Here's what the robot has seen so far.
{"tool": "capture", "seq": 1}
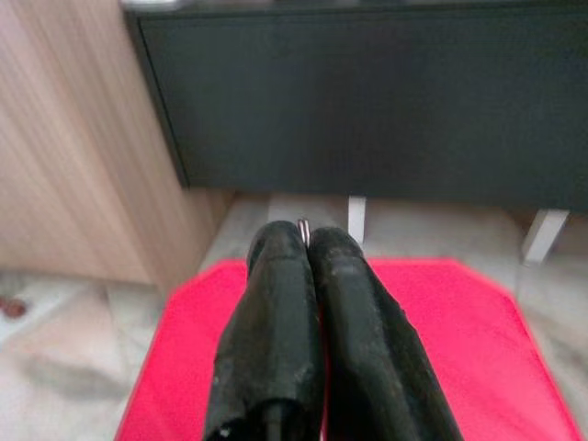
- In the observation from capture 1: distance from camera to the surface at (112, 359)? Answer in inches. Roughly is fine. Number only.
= 30
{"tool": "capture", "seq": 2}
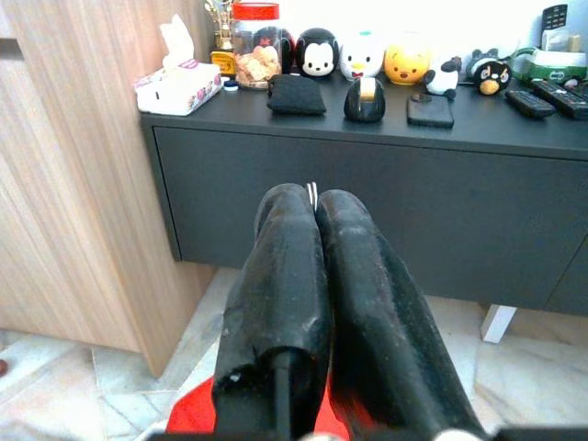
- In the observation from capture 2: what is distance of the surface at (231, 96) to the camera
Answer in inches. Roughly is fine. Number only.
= 30
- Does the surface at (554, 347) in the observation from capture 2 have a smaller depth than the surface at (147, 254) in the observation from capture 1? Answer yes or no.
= no
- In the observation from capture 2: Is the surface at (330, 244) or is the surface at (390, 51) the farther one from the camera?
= surface at (390, 51)
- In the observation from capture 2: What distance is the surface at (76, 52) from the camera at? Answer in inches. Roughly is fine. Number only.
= 20
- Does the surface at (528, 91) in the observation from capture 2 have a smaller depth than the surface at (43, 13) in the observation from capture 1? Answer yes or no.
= no
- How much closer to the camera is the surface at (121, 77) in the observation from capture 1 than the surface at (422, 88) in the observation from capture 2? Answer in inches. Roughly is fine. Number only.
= 9
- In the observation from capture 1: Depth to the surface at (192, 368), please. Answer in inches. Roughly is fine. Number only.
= 10
